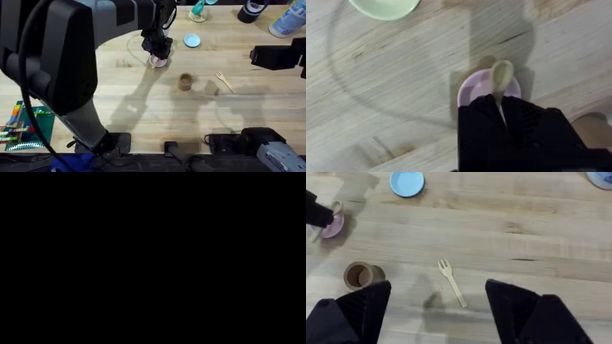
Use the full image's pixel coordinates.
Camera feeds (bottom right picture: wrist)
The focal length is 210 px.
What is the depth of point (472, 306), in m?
0.445
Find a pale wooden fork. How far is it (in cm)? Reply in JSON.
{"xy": [452, 282], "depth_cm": 44.9}
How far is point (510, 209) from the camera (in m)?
0.474
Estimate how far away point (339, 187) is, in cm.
49.6
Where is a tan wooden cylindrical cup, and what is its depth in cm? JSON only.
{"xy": [358, 275], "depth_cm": 43.1}
